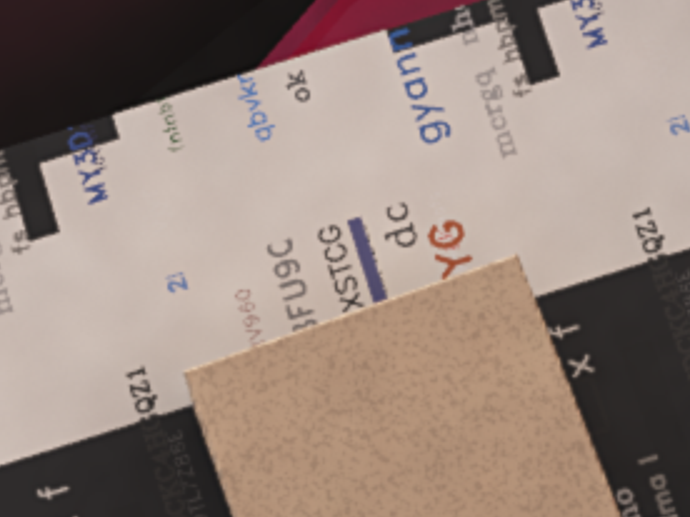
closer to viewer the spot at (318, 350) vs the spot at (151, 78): the spot at (318, 350)
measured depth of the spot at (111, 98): 77 centimeters
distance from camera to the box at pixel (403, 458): 53 centimeters
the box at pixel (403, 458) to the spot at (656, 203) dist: 12 centimeters
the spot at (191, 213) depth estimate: 60 centimeters
